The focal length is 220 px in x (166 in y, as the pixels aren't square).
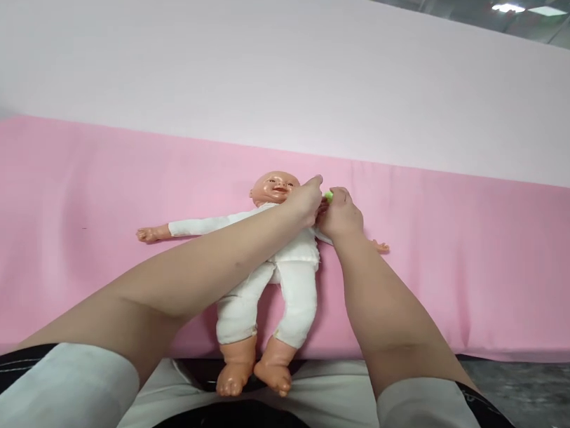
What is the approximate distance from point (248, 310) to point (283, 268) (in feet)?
0.28

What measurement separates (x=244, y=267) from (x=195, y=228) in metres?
0.21

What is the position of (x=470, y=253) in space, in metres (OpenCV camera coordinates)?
(0.457, 0.127, 0.473)

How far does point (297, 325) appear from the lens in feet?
0.91

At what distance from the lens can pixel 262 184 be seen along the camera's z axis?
1.558 ft

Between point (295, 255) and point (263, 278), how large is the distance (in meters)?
0.07

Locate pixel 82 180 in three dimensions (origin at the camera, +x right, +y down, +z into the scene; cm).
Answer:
(-48.8, -10.6, 61.7)

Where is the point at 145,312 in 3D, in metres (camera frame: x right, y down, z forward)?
(-0.130, 0.123, 0.220)

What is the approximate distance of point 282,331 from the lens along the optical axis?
27.7cm

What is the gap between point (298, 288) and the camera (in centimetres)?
31.2

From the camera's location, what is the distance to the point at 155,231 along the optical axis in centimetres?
45.1

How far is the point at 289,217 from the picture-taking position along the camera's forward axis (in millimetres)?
329

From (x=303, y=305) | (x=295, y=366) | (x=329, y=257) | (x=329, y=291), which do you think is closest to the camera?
(x=303, y=305)

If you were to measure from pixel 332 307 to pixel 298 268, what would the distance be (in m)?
0.11

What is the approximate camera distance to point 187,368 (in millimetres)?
500

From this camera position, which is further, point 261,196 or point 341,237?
point 261,196

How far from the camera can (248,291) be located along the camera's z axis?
1.013ft

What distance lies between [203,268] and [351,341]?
10.03 inches

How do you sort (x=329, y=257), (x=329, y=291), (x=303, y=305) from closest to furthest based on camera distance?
(x=303, y=305) < (x=329, y=291) < (x=329, y=257)

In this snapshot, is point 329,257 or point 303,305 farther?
point 329,257

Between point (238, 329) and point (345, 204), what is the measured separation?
1.069 feet

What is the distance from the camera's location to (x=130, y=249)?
1.457 ft

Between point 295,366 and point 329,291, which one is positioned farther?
point 295,366
